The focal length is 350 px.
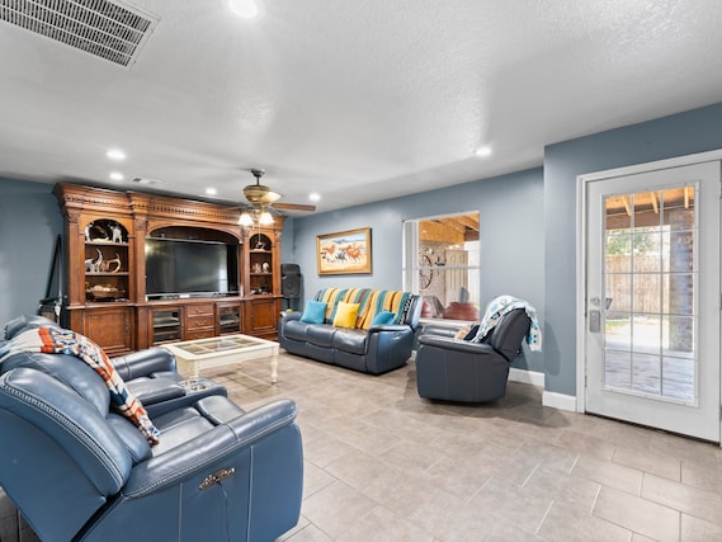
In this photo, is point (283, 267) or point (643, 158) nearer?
point (643, 158)

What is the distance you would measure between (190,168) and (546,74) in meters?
3.64

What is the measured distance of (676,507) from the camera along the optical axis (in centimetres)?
185

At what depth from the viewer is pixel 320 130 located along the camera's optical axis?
298 cm

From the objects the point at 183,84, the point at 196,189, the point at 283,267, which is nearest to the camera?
the point at 183,84

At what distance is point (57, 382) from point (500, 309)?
3.27 m

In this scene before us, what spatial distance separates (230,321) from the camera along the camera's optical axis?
20.0ft

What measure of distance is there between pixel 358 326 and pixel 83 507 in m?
4.26

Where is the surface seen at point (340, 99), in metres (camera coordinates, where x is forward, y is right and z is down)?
(2.45, -0.14, -1.20)

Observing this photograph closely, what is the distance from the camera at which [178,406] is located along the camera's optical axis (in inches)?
85.2

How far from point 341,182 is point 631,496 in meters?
4.06

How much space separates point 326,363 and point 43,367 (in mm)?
3844

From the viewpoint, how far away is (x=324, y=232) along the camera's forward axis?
680cm

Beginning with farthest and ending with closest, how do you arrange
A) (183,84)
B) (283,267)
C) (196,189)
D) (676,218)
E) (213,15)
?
(283,267)
(196,189)
(676,218)
(183,84)
(213,15)

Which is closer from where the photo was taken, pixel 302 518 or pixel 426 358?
pixel 302 518

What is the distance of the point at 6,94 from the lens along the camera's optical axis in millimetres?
2381

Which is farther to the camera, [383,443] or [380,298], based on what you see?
[380,298]

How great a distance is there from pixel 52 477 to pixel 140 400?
1.04 m

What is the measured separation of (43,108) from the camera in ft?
8.51

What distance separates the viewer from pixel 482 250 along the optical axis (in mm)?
4500

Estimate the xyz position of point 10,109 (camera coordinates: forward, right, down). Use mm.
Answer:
(2609, -2556, -1177)

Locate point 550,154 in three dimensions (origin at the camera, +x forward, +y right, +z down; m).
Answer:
(3.26, 1.80, -1.11)

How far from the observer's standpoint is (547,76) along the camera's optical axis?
215 centimetres
